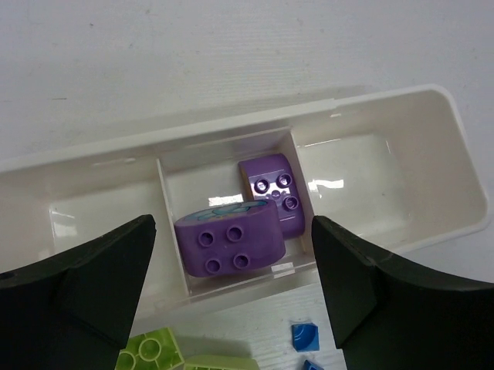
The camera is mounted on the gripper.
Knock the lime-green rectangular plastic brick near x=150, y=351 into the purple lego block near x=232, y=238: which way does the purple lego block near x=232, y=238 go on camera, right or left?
Right.
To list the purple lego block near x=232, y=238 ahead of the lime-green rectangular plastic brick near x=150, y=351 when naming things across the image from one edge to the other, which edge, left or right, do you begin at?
Right.
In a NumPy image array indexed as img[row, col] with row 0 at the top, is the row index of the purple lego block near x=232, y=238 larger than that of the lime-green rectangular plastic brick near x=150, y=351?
No.
